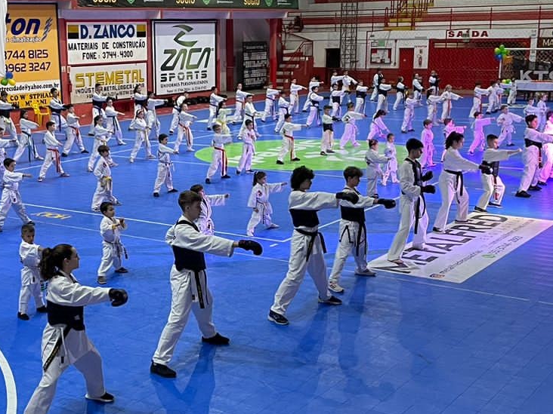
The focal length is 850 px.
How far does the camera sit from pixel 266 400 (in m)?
9.34

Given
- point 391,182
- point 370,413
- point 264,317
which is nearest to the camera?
point 370,413

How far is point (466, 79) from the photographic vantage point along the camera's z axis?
173 ft

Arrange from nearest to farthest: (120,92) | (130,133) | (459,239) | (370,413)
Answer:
(370,413)
(459,239)
(130,133)
(120,92)

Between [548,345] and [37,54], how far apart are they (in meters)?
29.7

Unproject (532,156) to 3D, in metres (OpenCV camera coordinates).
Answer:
(6.05, -1.19, 21.07)

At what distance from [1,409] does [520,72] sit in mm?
45005

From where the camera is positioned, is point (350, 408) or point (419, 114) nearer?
point (350, 408)

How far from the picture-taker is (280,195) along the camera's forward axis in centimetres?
2085

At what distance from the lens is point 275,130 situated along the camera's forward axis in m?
33.5

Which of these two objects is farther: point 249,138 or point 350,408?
point 249,138

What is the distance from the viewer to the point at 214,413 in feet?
29.6

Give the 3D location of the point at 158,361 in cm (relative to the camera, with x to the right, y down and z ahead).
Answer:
(-142, 186, 1000)

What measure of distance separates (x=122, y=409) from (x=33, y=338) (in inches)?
106

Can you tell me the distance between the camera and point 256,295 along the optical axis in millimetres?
13082

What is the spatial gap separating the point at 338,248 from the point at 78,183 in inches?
451

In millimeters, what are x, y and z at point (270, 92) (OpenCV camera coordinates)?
(-299, -4949, 36987)

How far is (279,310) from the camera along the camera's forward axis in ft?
38.8

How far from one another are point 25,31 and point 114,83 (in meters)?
6.44

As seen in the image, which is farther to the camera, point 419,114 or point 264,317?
point 419,114

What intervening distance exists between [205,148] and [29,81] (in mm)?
11246

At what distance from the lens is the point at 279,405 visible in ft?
30.2

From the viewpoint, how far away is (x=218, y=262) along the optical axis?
15.0 metres
